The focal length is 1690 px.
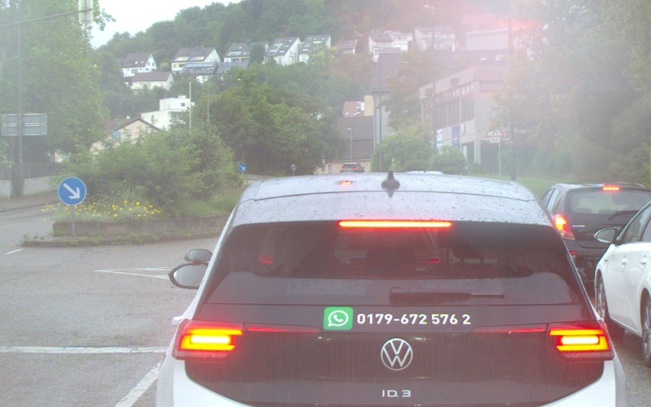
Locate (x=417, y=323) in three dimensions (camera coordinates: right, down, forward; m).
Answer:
(0.32, 0.41, 5.78)

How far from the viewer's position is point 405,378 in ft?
18.9

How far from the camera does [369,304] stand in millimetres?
5798

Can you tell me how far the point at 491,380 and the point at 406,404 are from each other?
0.30 meters

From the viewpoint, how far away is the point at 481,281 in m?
5.78

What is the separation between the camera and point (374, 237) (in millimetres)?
5938

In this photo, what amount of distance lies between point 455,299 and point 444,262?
0.14m

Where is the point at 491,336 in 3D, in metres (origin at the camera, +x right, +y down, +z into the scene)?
(0.56, 0.44, 5.65)

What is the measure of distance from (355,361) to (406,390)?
0.20 m

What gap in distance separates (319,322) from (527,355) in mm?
726

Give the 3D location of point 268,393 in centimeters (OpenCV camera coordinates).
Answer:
(-20, 66, 592)

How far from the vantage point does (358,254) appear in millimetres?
5829

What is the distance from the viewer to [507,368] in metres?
5.80

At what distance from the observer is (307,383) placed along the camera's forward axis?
5776 mm

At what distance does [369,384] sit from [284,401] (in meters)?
0.32

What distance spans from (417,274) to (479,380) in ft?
1.35

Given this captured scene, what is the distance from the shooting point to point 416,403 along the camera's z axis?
575 cm

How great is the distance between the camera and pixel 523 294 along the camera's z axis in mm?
5916
